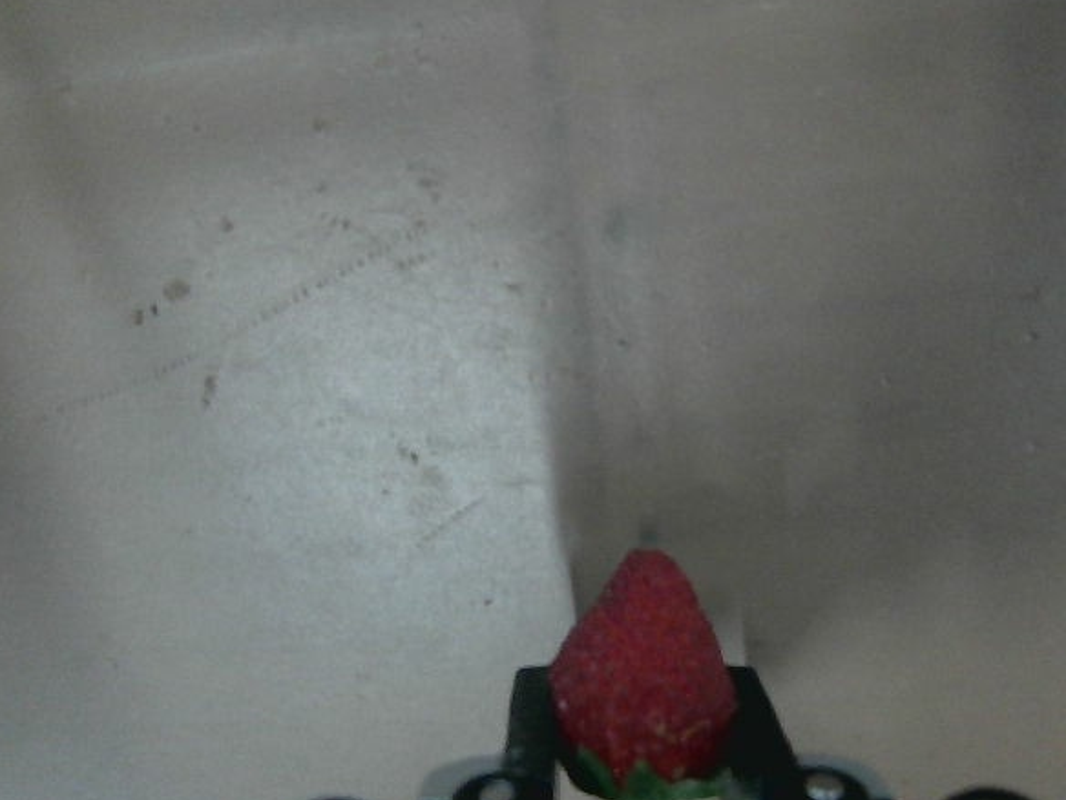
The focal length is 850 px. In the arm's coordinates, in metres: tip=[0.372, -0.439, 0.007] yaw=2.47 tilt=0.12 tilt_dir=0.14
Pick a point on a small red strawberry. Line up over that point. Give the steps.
Small red strawberry: at (645, 691)
Where the gripper would land: (637, 707)
Gap right in the image ≈ 0.002 m
Gap up in the image ≈ 0.022 m
Image right, in the arm's axes = (cos(yaw), sin(yaw)) = (cos(2.47), sin(2.47)) = (-0.783, 0.622)
Image up, in the arm's axes = (-sin(yaw), cos(yaw)) = (-0.622, -0.783)
Move = gap right · image right + gap up · image up = 0.002 · (-0.783, 0.622) + 0.022 · (-0.622, -0.783) = (-0.015, -0.016) m
New position = tip + move = (0.372, -0.439) + (-0.015, -0.016) = (0.357, -0.455) m
Length of the move = √((-0.015)² + (-0.016)²) = 0.022 m
Lined up before the move (within 0.02 m)? 0.022 ≥ 0.02, so no
